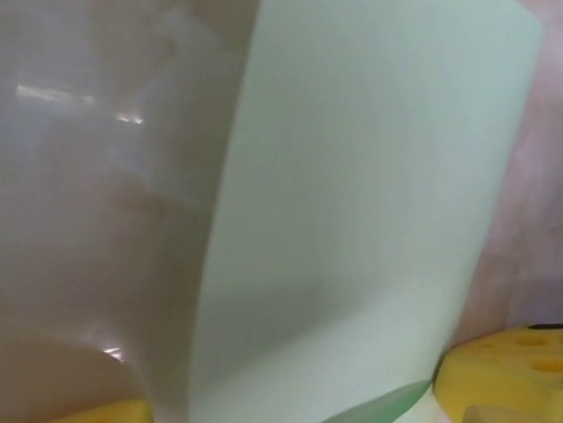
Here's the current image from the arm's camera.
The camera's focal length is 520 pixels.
distance from camera to pixel [236, 12]? Answer in inches.
=> 3.5 in
whats closer to the camera pixel [534, 78] or pixel [318, 97]
=> Pixel [318, 97]
How far do you reckon pixel [318, 97] is from pixel [417, 275]? Answer in inches.
=> 2.2 in
what depth is pixel [267, 346] at
Answer in inches.
=> 4.4 in
I need to know which is nearer the camera, pixel [417, 275] or pixel [184, 409].
=> Pixel [184, 409]
